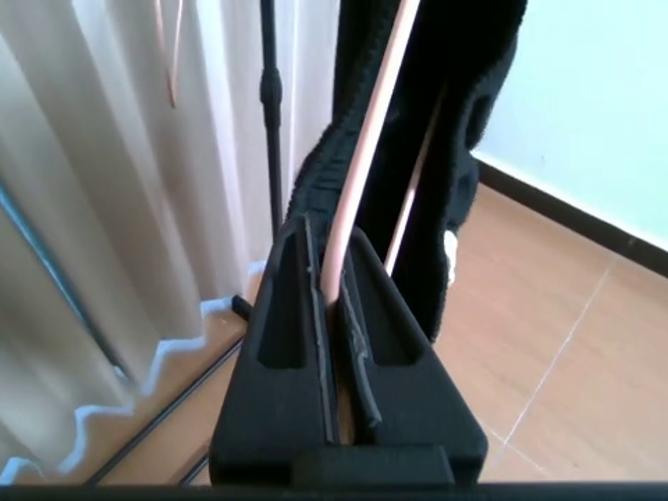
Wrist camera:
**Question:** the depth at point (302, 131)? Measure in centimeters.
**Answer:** 117.1

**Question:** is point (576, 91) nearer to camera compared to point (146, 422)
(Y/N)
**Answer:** N

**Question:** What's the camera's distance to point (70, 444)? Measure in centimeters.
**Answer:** 105.2

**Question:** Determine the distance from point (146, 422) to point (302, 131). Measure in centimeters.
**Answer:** 85.9

